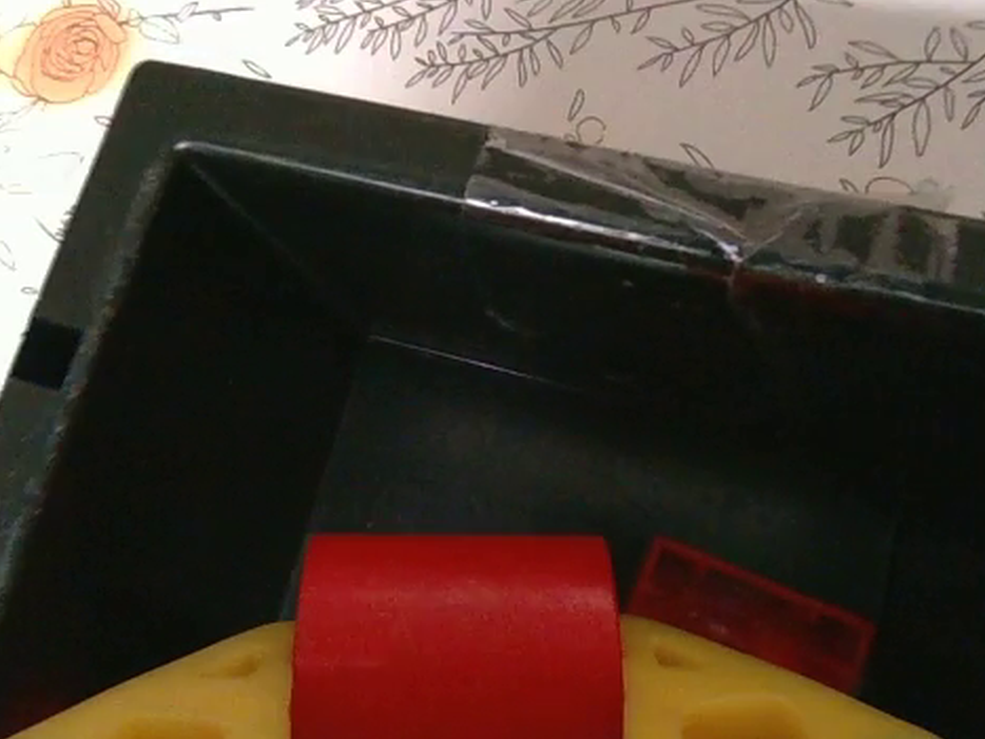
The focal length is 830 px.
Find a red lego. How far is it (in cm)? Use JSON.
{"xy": [456, 655], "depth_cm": 7.0}
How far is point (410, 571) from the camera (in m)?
0.075
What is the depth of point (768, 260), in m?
0.076
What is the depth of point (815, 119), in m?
0.157
